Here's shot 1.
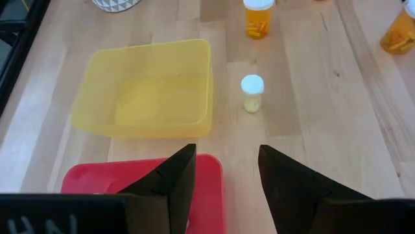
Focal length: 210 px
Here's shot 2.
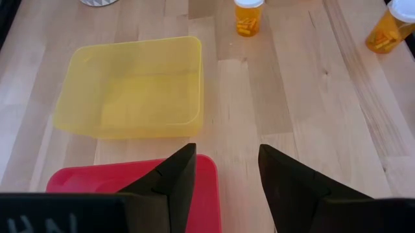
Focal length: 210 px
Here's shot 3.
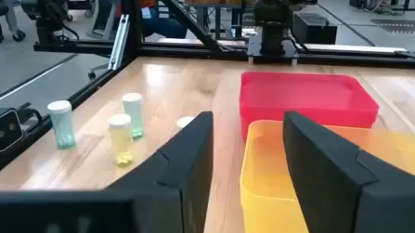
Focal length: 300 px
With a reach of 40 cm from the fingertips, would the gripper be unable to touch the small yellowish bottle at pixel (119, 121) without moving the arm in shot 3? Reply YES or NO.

NO

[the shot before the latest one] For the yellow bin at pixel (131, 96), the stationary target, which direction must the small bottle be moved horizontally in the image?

left

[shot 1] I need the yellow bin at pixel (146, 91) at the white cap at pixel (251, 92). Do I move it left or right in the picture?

right

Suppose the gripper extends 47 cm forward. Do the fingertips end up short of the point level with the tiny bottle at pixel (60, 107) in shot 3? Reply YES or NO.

NO

